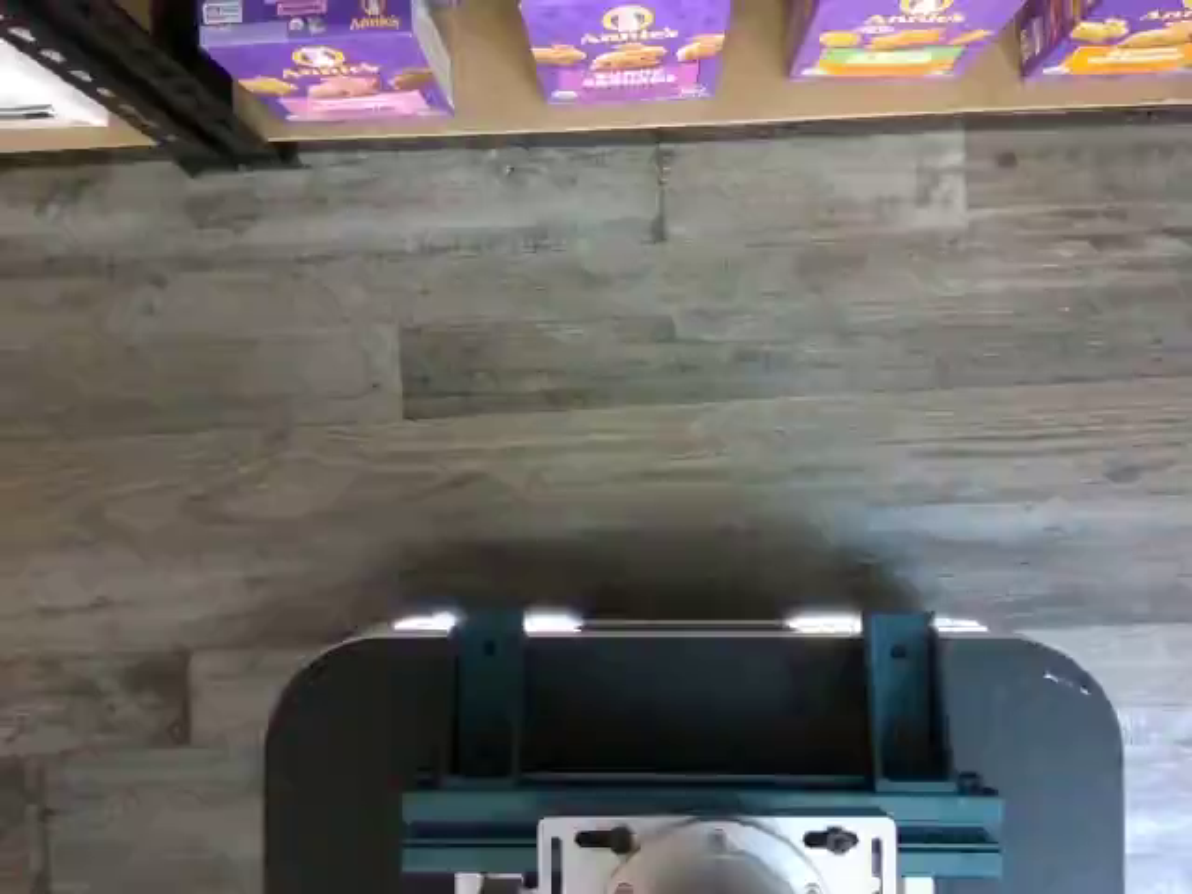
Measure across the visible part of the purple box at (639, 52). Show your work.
True size ~ 13.5 cm
Opposite edges: (533, 52), (719, 52)
Size in pixels = 719 - 533 = 186 px
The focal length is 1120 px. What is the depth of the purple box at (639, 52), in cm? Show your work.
Distance from the camera = focal length * true size / size in pixels = 1120 * 13.5 / 186 = 81.3 cm
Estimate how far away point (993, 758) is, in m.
0.645
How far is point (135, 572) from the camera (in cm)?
100.4
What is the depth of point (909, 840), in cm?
56.9
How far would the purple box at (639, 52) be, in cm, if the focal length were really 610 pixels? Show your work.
Distance from the camera = focal length * true size / size in pixels = 610 * 13.5 / 186 = 44.3 cm
